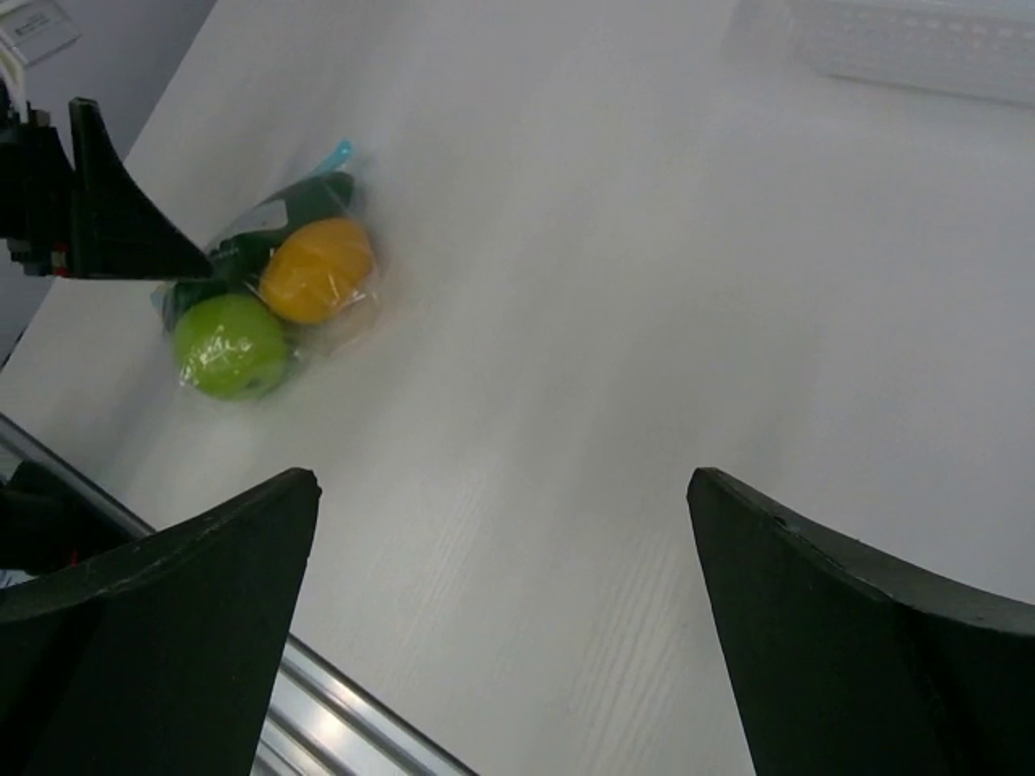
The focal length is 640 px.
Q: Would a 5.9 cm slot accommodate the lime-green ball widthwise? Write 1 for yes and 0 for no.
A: 0
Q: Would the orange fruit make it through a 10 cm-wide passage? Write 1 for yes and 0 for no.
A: 1
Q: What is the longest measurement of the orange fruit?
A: ~9.2 cm.
